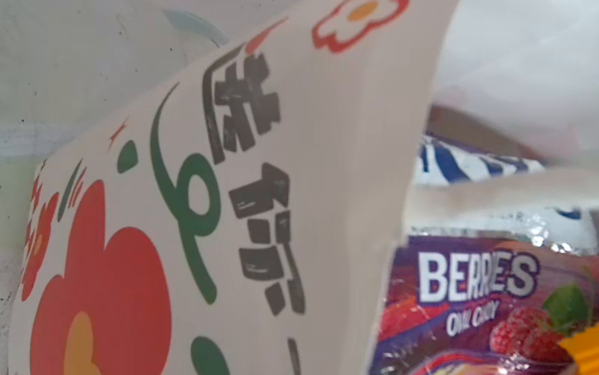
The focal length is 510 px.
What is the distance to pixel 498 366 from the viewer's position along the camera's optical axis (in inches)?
5.09

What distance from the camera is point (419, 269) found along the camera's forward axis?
0.386 feet

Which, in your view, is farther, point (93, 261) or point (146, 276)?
point (93, 261)

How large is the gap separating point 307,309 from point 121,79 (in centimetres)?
29.7

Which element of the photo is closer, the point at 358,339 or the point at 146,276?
the point at 358,339

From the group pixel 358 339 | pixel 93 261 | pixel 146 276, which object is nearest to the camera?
pixel 358 339

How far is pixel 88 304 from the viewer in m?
0.155

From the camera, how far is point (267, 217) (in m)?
0.097

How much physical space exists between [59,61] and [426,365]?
11.78 inches

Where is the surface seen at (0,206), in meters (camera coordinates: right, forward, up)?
(-0.172, 0.290, -0.010)

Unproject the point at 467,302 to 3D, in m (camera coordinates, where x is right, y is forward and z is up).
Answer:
(0.041, 0.125, -0.026)

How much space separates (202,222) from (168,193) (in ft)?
0.060

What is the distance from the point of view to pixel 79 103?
1.068 feet

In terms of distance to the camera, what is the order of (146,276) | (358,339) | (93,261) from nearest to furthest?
(358,339) → (146,276) → (93,261)

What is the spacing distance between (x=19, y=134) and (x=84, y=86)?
0.049 metres

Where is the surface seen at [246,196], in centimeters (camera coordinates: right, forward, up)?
(-1.1, 10.3, -0.2)

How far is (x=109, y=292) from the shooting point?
0.145 metres

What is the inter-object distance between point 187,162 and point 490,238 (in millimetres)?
78

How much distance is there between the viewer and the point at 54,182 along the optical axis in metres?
0.210

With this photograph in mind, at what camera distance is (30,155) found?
0.999 ft

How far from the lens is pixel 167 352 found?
0.117 meters

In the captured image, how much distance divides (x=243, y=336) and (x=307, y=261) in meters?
0.022

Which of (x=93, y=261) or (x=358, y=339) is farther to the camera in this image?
(x=93, y=261)
